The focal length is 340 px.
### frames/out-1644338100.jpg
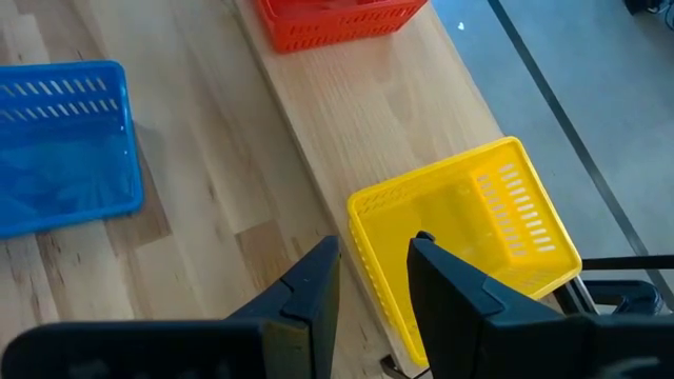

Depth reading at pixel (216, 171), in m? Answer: 0.300m.
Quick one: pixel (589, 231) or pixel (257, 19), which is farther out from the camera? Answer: Pixel (589, 231).
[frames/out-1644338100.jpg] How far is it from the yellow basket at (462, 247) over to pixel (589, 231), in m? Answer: 1.546m.
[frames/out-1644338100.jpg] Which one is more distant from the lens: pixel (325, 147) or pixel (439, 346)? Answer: Pixel (325, 147).
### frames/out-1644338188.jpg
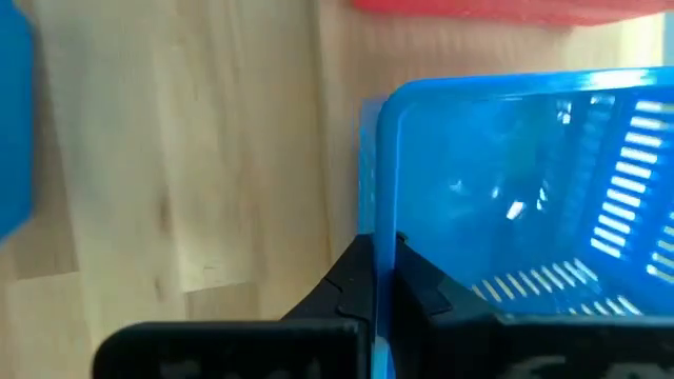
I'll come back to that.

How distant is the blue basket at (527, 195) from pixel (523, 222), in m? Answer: 0.017m.
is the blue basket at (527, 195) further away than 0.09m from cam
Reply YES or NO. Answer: YES.
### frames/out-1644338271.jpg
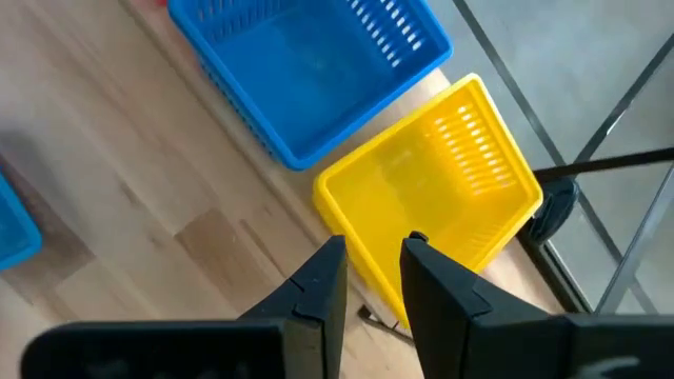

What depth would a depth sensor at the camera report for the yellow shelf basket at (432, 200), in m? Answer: 0.307m.
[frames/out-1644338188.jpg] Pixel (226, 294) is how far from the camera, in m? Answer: 0.182m.
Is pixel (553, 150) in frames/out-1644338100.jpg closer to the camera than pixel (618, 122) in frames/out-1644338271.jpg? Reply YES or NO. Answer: YES.
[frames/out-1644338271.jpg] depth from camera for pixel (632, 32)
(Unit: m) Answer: 2.311m.
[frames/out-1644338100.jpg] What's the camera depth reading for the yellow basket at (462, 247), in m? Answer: 0.299m.
